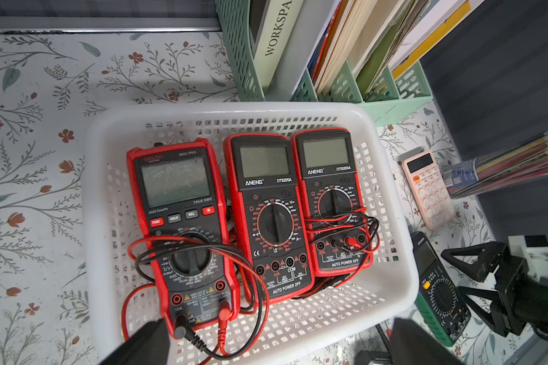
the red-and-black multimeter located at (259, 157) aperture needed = 8.3 centimeters
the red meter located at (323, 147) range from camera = 32.7 centimeters
